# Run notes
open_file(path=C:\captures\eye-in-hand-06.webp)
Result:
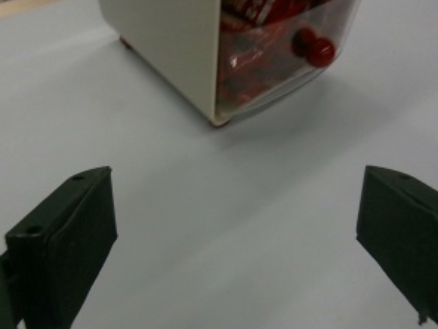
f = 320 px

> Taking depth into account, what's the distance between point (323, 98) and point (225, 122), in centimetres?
8.1
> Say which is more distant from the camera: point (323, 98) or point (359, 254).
point (323, 98)
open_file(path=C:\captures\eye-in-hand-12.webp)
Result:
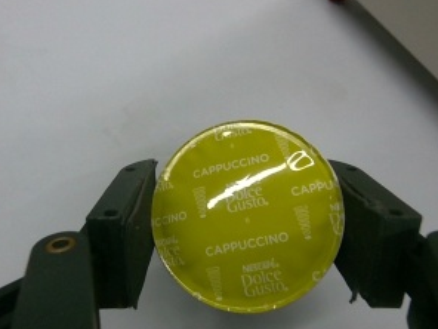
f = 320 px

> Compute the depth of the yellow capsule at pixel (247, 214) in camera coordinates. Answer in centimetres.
8.5
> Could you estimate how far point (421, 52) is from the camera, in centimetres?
15.3
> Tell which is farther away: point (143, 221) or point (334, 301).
point (334, 301)
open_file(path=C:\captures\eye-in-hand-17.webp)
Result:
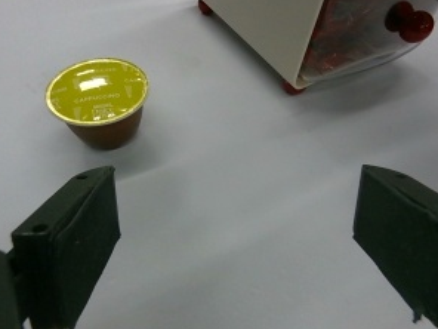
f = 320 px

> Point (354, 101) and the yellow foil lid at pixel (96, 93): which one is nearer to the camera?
yellow foil lid at pixel (96, 93)
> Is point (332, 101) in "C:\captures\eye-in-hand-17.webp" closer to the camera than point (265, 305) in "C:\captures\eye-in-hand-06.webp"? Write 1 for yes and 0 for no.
0
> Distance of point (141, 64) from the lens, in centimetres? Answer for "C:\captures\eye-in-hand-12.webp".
17.1
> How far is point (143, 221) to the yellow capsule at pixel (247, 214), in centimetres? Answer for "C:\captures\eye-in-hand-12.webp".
2.7
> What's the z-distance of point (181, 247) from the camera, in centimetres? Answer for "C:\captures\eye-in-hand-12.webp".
8.6
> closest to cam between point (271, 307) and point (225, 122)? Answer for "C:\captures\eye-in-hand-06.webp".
point (271, 307)
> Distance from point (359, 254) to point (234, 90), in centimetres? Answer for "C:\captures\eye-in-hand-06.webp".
11.5
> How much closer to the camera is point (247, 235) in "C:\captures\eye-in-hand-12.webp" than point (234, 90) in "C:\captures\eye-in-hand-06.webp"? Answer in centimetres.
10.9
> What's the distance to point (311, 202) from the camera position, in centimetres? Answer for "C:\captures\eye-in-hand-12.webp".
8.4
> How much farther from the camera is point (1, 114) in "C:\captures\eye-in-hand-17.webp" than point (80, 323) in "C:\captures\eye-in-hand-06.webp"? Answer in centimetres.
4.8
